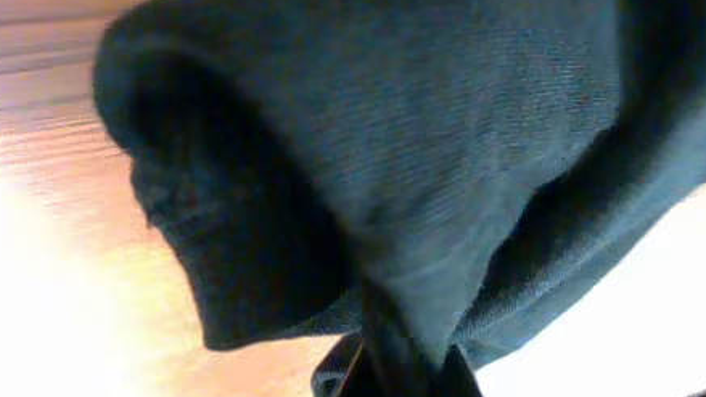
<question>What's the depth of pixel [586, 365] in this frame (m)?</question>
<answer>0.313 meters</answer>
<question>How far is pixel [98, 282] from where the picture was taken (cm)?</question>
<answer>17.8 centimeters</answer>
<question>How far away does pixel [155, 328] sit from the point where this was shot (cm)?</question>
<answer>19.5 centimeters</answer>
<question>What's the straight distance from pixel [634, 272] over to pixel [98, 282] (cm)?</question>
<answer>25.4 centimeters</answer>
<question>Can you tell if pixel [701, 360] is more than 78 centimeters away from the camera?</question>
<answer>No</answer>
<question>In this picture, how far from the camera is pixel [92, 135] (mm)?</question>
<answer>151 millimeters</answer>
